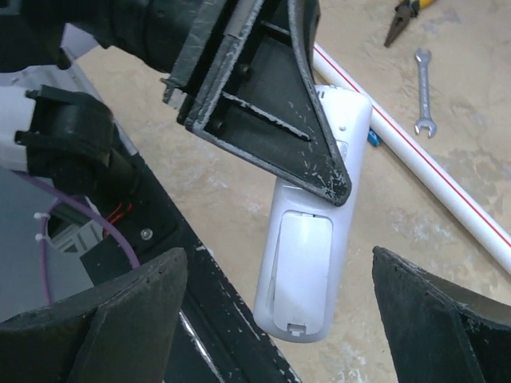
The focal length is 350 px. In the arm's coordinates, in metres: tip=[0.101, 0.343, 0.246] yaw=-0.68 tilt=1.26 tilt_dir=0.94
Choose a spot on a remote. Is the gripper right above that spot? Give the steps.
Remote: at (306, 264)
Spot straight below the gripper: (289, 275)
Gap right in the image ≈ 0.009 m
Gap up in the image ≈ 0.005 m
Image right, in the arm's axes = (cos(yaw), sin(yaw)) = (cos(-0.68), sin(-0.68)) = (0.778, -0.629)
Image up, in the arm's axes = (-sin(yaw), cos(yaw)) = (0.629, 0.778)
Move = gap right × image right + gap up × image up = 0.009 × (0.778, -0.629) + 0.005 × (0.629, 0.778) = (0.010, -0.002) m
New position = tip + move = (0.101, 0.343) + (0.010, -0.002) = (0.111, 0.341) m
Distance to move = √(0.010² + (-0.002)²) = 0.010 m
Lined up (within 0.02 m)? 0.010 < 0.02, so yes
